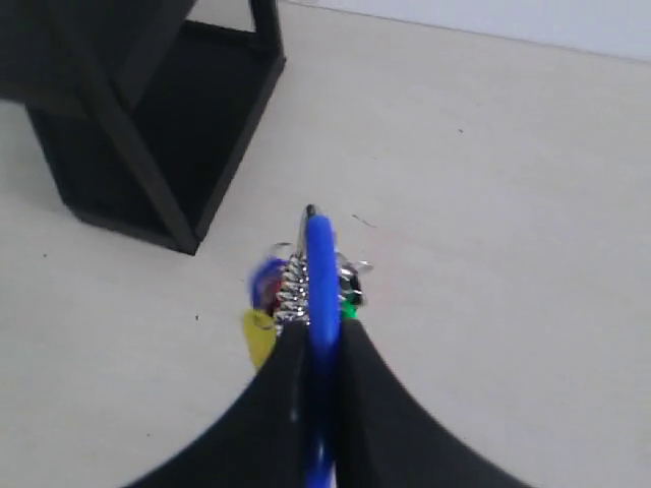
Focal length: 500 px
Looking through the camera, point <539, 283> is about 378 mm away.
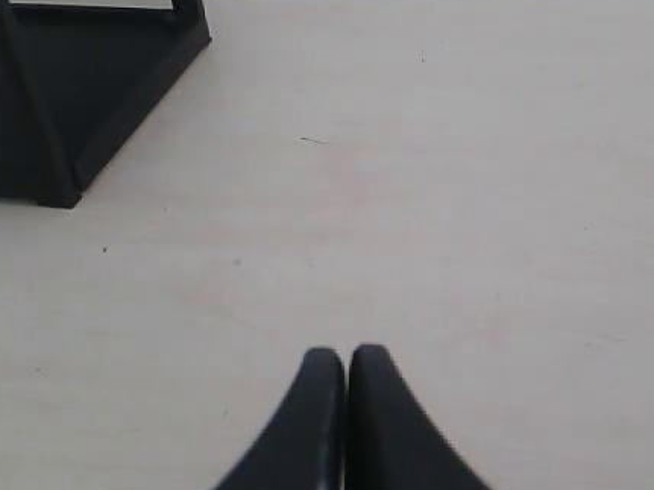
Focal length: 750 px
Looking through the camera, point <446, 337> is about 350 mm away.
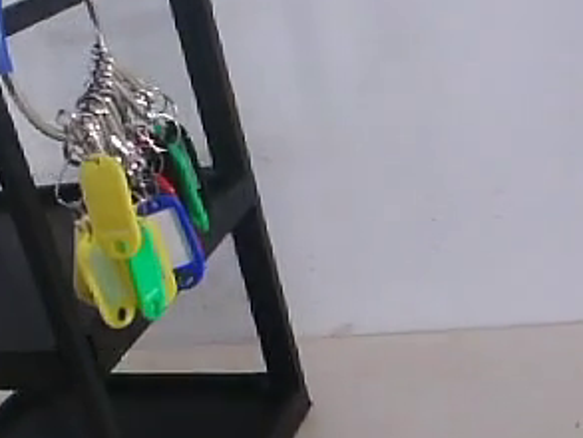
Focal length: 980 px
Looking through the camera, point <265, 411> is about 661 mm away.
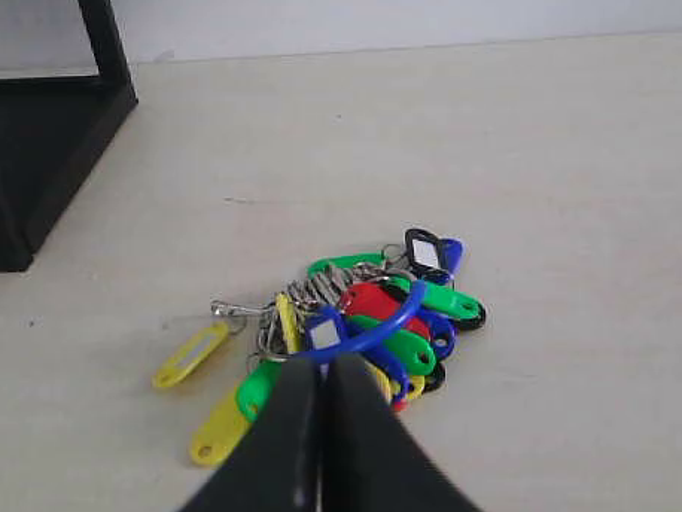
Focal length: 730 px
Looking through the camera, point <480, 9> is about 629 mm away.
